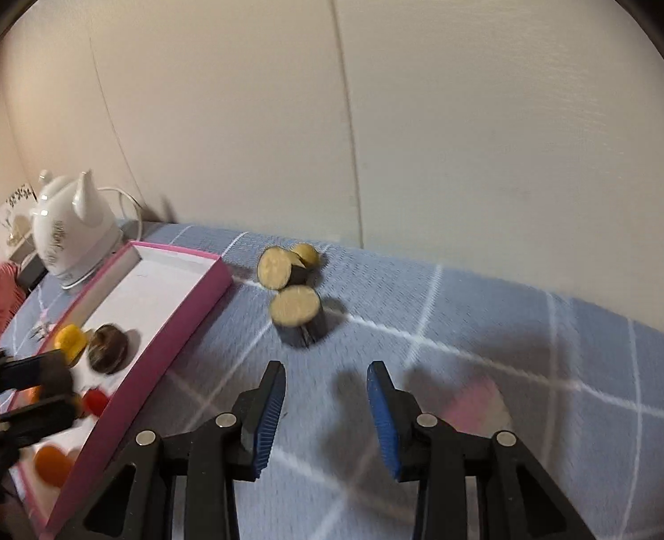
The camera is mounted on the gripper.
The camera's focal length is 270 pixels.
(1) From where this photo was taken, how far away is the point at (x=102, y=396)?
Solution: That's 13.9 centimeters.
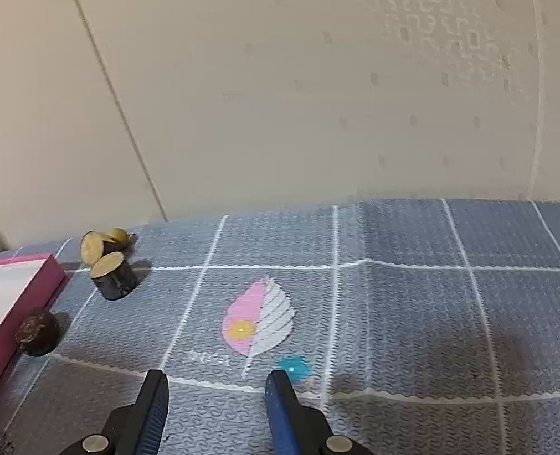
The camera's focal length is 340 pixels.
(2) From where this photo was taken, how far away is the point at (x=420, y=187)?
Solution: That's 30.5 centimeters.
